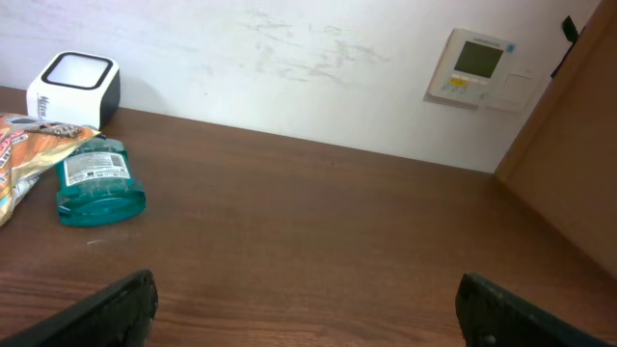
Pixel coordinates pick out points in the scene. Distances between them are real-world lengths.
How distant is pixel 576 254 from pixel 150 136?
2.346 feet

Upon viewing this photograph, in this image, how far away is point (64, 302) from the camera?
244mm

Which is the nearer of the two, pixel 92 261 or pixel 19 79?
pixel 92 261

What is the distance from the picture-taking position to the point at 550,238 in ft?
1.735

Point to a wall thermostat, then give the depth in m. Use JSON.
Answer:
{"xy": [474, 66], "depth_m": 0.603}

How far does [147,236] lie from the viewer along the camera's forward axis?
0.322 metres

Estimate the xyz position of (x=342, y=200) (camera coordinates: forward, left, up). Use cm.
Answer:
(47.4, -5.6, -4.2)

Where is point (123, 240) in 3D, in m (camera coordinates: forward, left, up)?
(0.311, 0.182, -0.068)

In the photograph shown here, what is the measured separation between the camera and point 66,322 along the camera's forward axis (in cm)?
6.2

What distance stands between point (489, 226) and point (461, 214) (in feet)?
0.151

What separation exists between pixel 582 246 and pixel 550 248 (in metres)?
0.071

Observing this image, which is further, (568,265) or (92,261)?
(568,265)

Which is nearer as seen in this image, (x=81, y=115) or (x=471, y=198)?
(x=81, y=115)

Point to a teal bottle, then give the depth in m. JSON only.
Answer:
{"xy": [99, 180], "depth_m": 0.324}

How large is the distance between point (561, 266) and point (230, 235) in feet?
1.575

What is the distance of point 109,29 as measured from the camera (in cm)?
51.6

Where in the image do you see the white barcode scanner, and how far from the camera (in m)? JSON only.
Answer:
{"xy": [73, 88], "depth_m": 0.439}

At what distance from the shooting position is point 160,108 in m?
0.589

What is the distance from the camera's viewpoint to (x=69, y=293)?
251 mm

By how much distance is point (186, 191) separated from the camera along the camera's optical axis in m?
0.402
